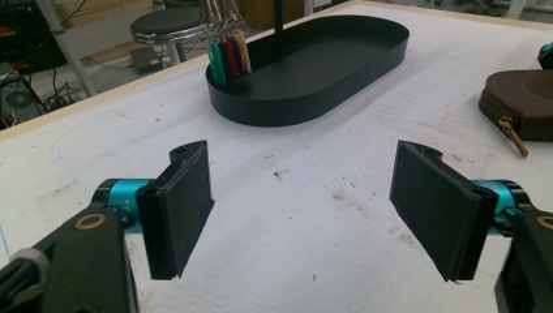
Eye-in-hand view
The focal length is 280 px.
(1) What distance separates the pouch from the camera?
Solution: 23.4 centimeters, roughly.
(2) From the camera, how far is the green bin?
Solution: I can't find the green bin in this picture.
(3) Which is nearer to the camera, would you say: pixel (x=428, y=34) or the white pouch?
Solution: This image doesn't seem to have a white pouch in it.
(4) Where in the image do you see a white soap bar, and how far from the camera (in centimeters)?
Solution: This image doesn't seem to have a white soap bar in it.
(5) Range to pixel (x=294, y=98)?
Solution: 25.6 centimeters or so.
